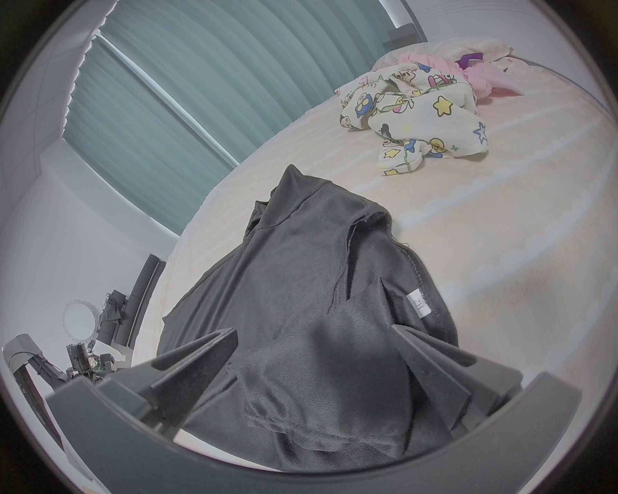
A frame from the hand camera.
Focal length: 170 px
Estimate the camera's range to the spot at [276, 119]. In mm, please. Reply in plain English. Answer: That's 1158 millimetres.
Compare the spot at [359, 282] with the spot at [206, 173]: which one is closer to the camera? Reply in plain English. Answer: The spot at [359, 282] is closer.
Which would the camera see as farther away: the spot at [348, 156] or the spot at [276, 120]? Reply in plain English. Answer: The spot at [276, 120], it's more distant.
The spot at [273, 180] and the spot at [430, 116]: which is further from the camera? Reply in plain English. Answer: The spot at [273, 180], it's more distant.
